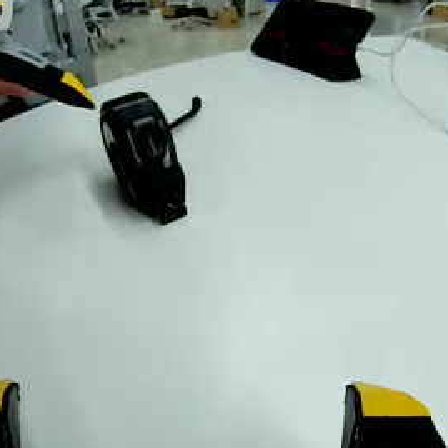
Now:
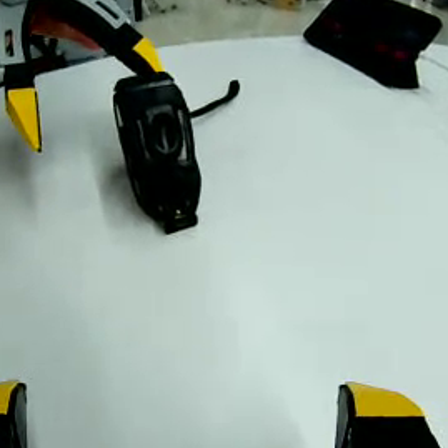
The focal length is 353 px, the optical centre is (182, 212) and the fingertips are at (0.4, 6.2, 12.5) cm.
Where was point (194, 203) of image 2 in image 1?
[182, 196]
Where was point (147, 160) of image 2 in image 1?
[138, 164]
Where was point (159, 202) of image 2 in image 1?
[152, 199]
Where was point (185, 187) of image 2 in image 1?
[172, 183]
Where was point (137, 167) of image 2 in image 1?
[129, 171]
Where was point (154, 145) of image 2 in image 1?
[143, 150]
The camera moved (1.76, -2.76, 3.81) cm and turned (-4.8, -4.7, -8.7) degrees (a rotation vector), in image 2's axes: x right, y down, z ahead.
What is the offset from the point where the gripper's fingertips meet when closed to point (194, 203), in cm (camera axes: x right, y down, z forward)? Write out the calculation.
In image 1: (182, 196)
Lens distortion: small
Corrected for the turn = (182, 196) rotated by (4.8, 4.7, 8.7) degrees = (216, 169)
Shift in y = 169 - 203 = -34 px
Pixels from centre = 169 - 212 = -43 px
Depth = (focal length * move down - pixels from centre * move ahead) / shift = (353 * (-2.76) - (-43) * 3.81) / (-34) = (-974.28 - (-163.83)) / (-34) = -810.45 / (-34) = 23.8 cm
Right of the camera = (x - centre x) * depth / focal length = (194 - 182) * 23.8 / 353 = 0.8 cm
Down from the camera = (y - centre y) * depth / focal length = (203 - 212) * 23.8 / 353 = -0.6 cm
From the fingertips = (right, down, depth) - fingertips = (0.8, -0.6, 23.8) - (0.4, 6.2, 12.5) = (0.4, -6.8, 11.3) cm
Would the fingertips close on that exact spot? no
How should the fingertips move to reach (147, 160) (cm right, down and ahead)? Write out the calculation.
In image 1: (138, 164)
Lens distortion: small
Corrected for the turn = (138, 164) rotated by (4.8, 4.7, 8.7) degrees = (177, 130)
Shift in x = 177 - 147 = 30 px
Pixels from centre = 177 - 182 = -5 px
Depth = (focal length * move right - pixels from centre * move ahead) / shift = (353 * 1.76 - (-5) * 3.81) / 30 = (621.28 - (-19.05)) / 30 = 640.33 / 30 = 21.3 cm
Right of the camera = (x - centre x) * depth / focal length = (147 - 182) * 21.3 / 353 = -2.1 cm
Down from the camera = (y - centre y) * depth / focal length = (160 - 212) * 21.3 / 353 = -3.1 cm
From the fingertips = (right, down, depth) - fingertips = (-2.1, -3.1, 21.3) - (0.4, 6.2, 12.5) = (-2.5, -9.3, 8.8) cm
Would the fingertips close on that exact spot? no
